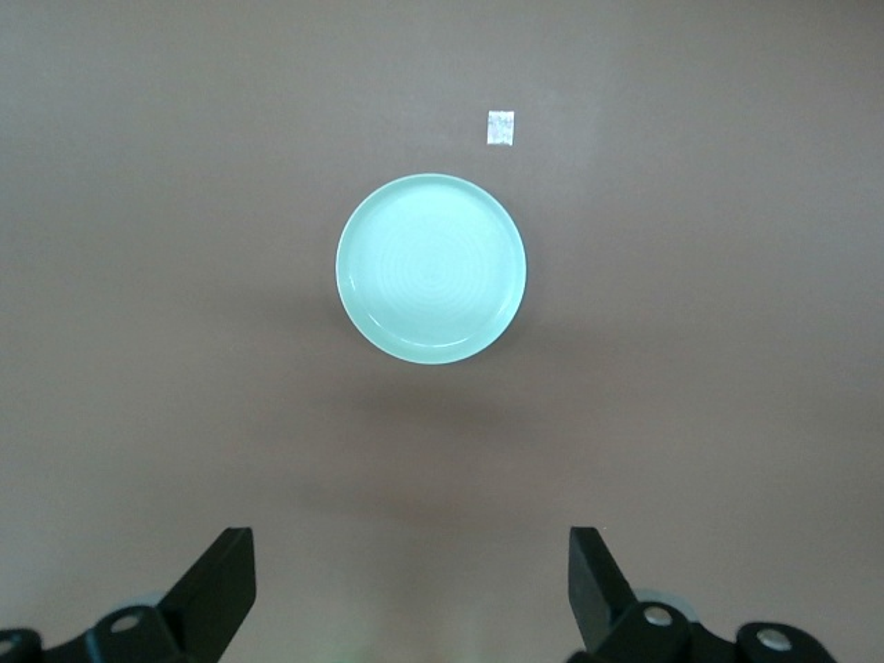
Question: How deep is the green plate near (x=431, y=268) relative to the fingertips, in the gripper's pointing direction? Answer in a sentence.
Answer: Looking down the gripper's axis, the fingertips are behind the green plate near (x=431, y=268) by 0.378 metres.

